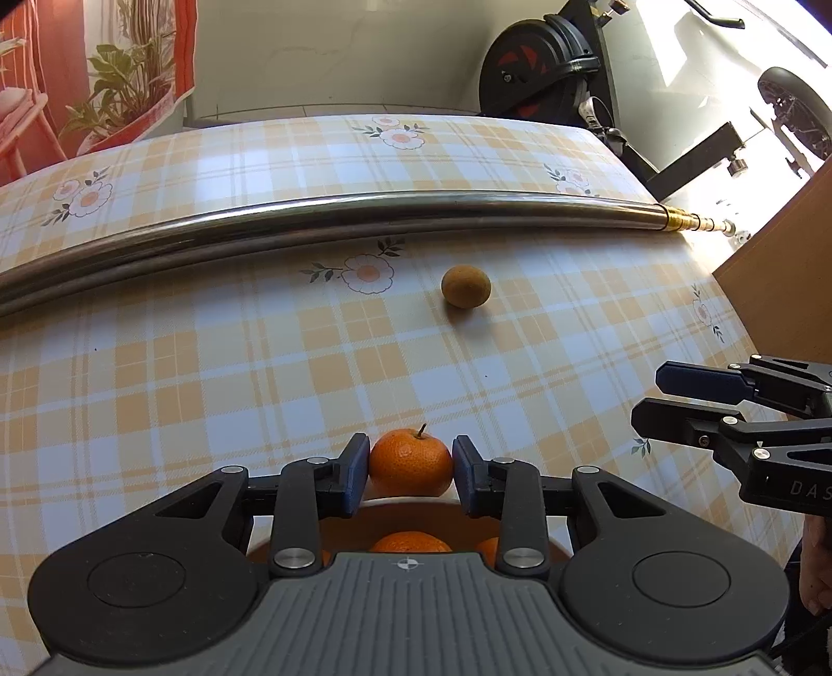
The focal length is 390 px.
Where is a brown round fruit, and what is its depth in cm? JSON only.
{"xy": [466, 286], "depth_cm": 21.7}
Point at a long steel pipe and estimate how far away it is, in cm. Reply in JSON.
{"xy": [364, 208], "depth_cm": 21.8}
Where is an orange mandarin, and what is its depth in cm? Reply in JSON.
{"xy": [411, 460], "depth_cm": 13.9}
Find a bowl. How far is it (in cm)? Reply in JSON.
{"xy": [364, 523], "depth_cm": 13.9}
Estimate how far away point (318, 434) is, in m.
0.18
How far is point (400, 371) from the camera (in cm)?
20.3
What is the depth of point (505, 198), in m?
0.25
